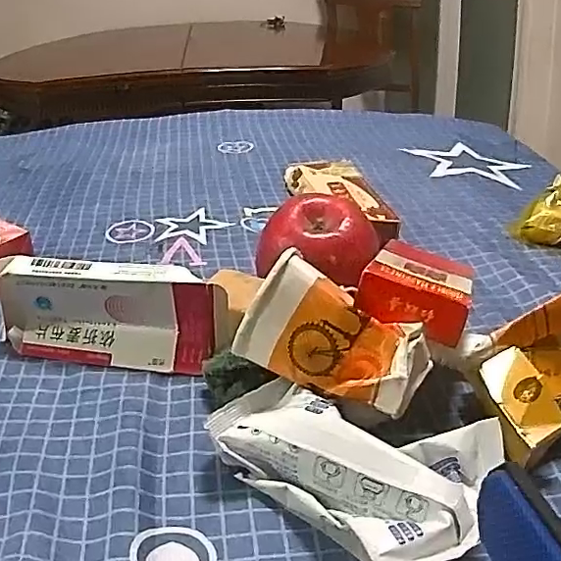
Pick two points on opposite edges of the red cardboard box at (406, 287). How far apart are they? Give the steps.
Real span ≈ 5.7 cm
Endpoints: (363, 270), (470, 312)
Apparent span = sqrt((470 - 363)^2 + (312 - 270)^2) = 115 px
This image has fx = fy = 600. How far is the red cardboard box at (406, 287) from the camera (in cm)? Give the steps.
Distance = focal length * real span / apparent span = 600 * 5.7 / 115 = 29.7 cm
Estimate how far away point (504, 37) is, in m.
2.178
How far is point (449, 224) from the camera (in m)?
0.488
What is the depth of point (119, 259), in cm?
44.7
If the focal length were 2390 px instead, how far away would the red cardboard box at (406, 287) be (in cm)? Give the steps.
Distance = focal length * real span / apparent span = 2390 * 5.7 / 115 = 118.5 cm
